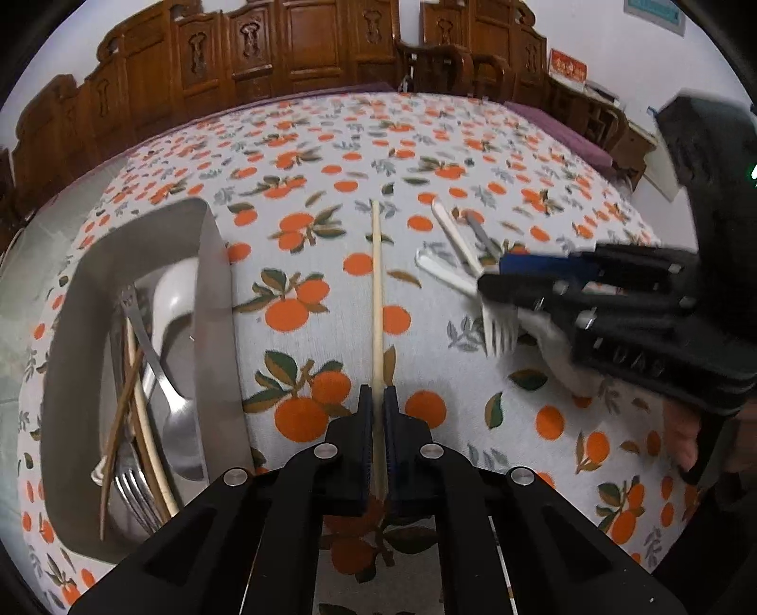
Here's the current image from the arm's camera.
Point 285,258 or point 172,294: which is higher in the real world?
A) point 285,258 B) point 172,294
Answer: B)
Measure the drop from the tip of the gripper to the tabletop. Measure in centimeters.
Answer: 1.7 centimetres
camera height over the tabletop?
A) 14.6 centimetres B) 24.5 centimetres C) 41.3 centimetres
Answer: A)
